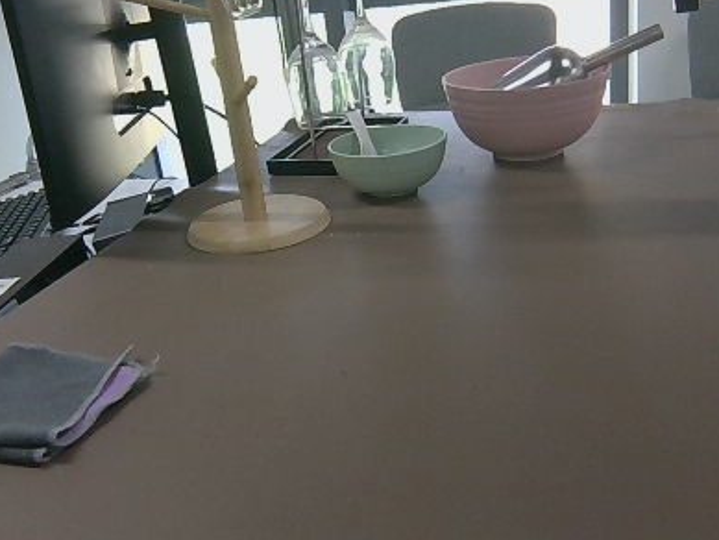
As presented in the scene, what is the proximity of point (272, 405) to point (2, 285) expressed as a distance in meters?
0.50

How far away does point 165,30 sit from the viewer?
1082mm

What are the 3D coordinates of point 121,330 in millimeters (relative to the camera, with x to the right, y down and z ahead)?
(-196, 50, 712)

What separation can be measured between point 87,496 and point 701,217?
0.58 metres

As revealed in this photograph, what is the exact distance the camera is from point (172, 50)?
109.2 cm

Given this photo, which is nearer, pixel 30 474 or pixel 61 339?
pixel 30 474

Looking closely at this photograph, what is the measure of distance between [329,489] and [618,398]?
188 millimetres

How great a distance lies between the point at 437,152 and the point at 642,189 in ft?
0.71

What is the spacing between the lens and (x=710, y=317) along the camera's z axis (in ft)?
2.00

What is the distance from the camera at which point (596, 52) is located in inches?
39.62

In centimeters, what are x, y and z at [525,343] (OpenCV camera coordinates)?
(11.8, 5.2, 60.9)

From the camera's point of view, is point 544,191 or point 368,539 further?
point 544,191

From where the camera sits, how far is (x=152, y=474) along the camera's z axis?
20.30 inches

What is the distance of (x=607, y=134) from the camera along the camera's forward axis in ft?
3.58

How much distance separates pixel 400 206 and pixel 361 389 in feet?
1.24

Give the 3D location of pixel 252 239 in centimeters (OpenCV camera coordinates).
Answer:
(-10.6, -3.0, 85.2)

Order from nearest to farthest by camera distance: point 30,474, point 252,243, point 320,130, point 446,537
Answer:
1. point 446,537
2. point 30,474
3. point 252,243
4. point 320,130

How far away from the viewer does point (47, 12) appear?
2.883 feet

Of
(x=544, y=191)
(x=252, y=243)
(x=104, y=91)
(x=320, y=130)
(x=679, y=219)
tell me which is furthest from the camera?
(x=320, y=130)

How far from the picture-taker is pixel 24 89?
841mm

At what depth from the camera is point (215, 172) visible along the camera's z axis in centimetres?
115.7

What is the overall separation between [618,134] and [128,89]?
0.62 metres

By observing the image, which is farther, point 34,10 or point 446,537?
point 34,10
